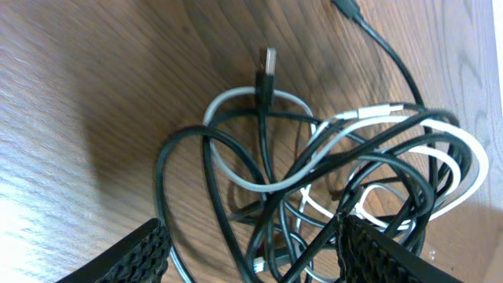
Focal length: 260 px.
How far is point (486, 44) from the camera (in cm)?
34.2
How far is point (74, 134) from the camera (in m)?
0.106
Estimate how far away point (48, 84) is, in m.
0.098
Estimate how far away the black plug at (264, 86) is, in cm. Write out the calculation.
Physical size ≈ 3.6 cm
Endpoints: (264, 108), (266, 48)
Apparent size = sqrt((266 - 264)^2 + (108 - 48)^2) = 60 px
Depth = focal length * physical size / apparent size = 260 * 3.6 / 60 = 15.6 cm
